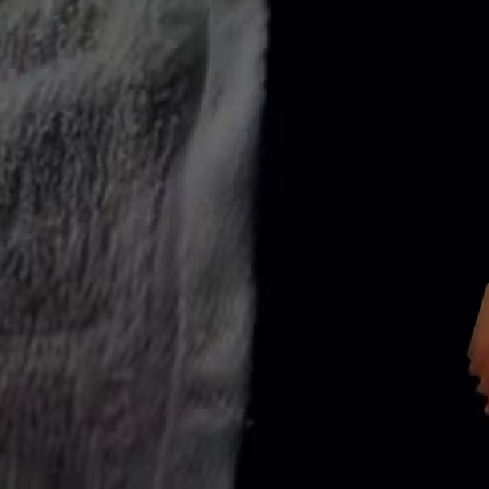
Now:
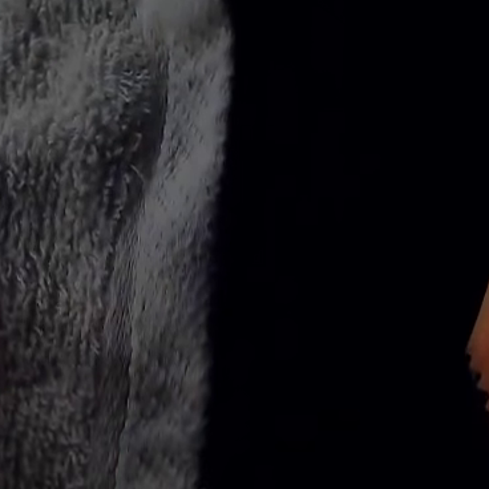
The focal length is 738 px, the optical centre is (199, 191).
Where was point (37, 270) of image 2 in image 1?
[90, 210]
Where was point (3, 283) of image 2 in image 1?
[57, 225]
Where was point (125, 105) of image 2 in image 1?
[170, 53]
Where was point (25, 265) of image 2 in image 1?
[79, 206]
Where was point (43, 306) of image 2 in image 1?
[95, 245]
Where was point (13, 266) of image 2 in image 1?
[67, 208]
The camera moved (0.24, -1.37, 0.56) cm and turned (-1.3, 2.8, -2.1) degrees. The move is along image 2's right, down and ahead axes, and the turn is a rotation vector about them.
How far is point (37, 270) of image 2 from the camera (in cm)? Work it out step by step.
In image 1: (90, 210)
Lens distortion: small
Without the rotation = (90, 210) rotated by (1.3, -2.8, 2.1) degrees = (53, 189)
Parallax in y = 189 - 270 = -81 px
Pixels from centre = 189 - 191 = -2 px
Depth = (focal length * move down - pixels from centre * move ahead) / parallax = (738 * (-1.37) - (-2) * 0.56) / (-81) = (-1011.06 - (-1.12)) / (-81) = -1009.94 / (-81) = 12.5 cm
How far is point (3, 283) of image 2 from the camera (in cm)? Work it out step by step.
In image 1: (57, 225)
Lens distortion: too large to triangulate
Depth by eye ~ 11.6 cm
